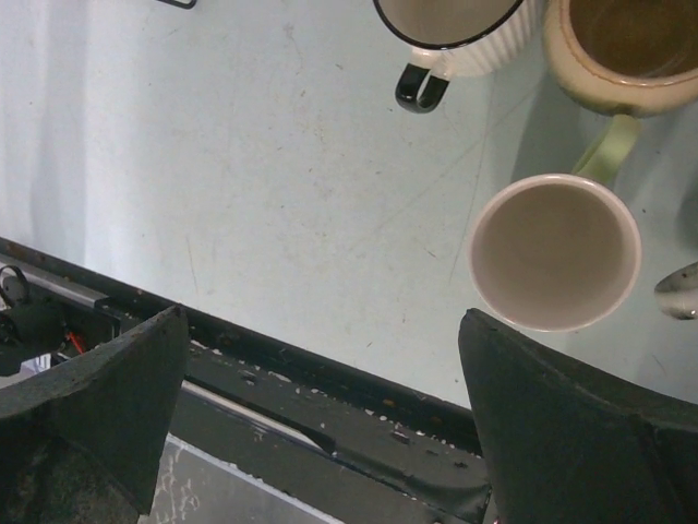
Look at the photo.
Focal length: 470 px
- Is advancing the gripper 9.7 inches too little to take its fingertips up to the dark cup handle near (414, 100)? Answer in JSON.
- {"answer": false}
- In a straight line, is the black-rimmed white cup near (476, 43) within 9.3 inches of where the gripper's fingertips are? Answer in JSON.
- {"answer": true}
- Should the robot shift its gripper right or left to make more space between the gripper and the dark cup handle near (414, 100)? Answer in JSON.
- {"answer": "left"}
